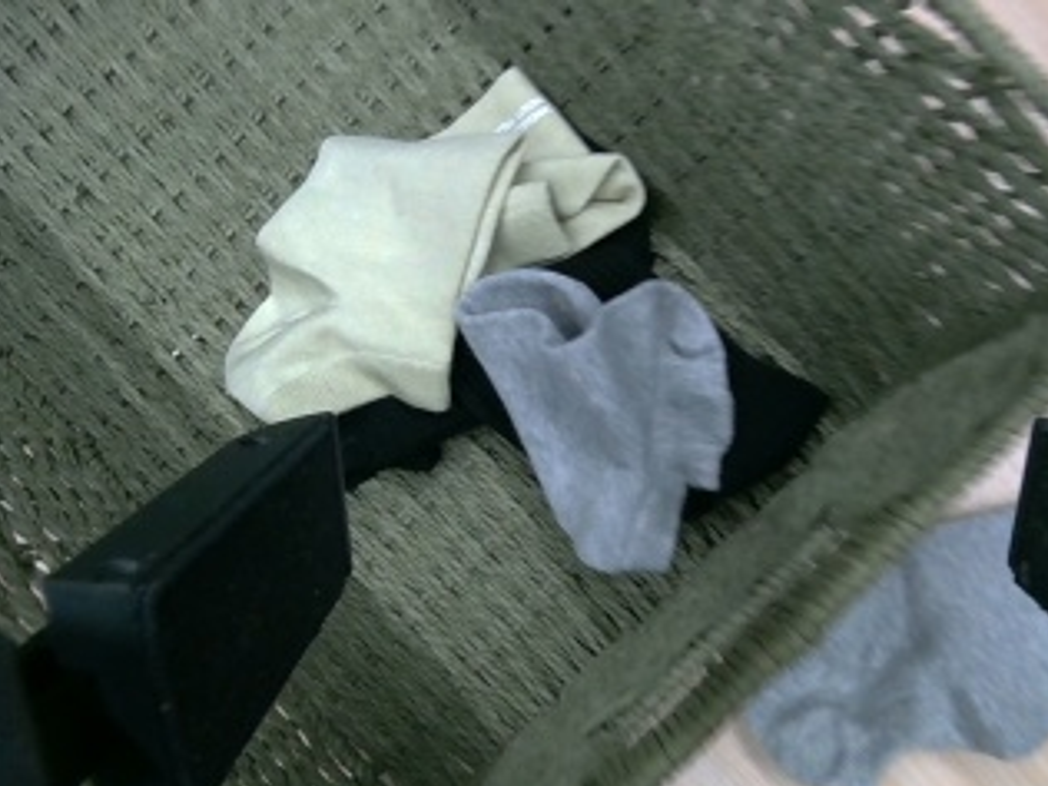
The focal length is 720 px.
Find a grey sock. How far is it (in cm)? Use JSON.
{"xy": [608, 376], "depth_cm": 19.7}
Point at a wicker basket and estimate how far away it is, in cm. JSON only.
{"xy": [917, 233], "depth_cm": 22.1}
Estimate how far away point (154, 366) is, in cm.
26.3
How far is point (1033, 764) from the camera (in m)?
0.258
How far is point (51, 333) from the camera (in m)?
0.261
